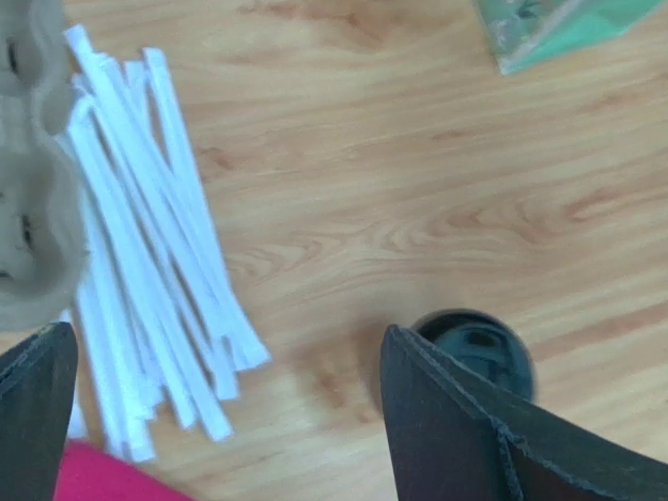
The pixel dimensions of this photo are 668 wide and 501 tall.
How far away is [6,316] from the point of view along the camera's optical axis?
328mm

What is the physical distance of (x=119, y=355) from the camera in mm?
443

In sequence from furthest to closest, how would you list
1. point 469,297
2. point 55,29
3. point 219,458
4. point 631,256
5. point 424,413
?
point 631,256
point 469,297
point 219,458
point 55,29
point 424,413

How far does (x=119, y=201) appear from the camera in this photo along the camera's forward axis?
0.459 metres

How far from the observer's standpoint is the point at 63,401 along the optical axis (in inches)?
5.07

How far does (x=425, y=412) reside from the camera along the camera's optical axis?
11.7 centimetres

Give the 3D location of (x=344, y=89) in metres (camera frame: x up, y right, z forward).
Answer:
(0.123, 0.006, 0.541)

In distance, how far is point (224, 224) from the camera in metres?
0.492

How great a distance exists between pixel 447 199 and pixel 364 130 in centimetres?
8.2

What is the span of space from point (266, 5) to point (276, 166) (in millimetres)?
128

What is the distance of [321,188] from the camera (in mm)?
520

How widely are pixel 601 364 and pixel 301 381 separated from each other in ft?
0.780

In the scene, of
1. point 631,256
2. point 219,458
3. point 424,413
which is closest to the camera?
point 424,413

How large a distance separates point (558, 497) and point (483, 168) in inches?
20.01

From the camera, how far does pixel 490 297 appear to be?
546 millimetres

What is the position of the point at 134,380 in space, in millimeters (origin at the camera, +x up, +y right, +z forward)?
(-86, -133, 444)

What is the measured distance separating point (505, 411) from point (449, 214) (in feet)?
1.486

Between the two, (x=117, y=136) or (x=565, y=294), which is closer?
(x=117, y=136)

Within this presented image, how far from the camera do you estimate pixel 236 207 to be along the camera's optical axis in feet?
1.630

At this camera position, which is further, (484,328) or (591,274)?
(591,274)

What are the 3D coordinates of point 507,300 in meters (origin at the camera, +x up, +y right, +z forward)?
(-0.038, 0.128, 0.550)

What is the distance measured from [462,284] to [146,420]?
25.3 centimetres

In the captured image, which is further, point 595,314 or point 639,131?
point 639,131
